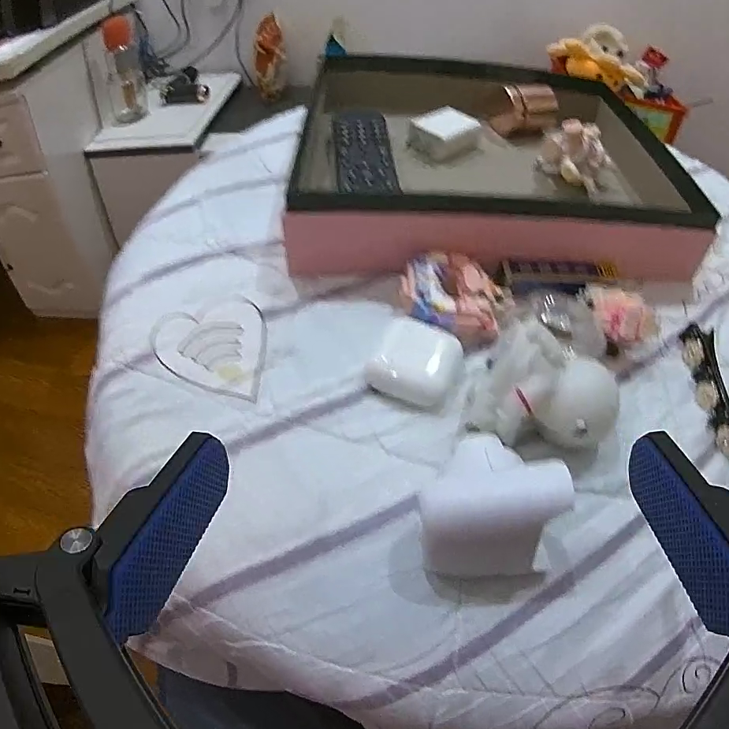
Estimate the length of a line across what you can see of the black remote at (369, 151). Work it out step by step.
Real size ~ 4.2 cm
Endpoints: (336, 155), (391, 150)
Size in the image = sqrt((391 - 336)**2 + (155 - 150)**2) = 55 px
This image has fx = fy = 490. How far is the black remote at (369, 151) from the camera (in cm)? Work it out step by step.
Depth = focal length * real size / size in the image = 490 * 4.2 / 55 = 37.4 cm
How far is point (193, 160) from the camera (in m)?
0.948
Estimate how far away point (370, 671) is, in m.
0.147
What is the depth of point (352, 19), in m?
1.102
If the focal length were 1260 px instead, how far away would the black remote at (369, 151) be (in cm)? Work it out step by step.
Depth = focal length * real size / size in the image = 1260 * 4.2 / 55 = 96.2 cm
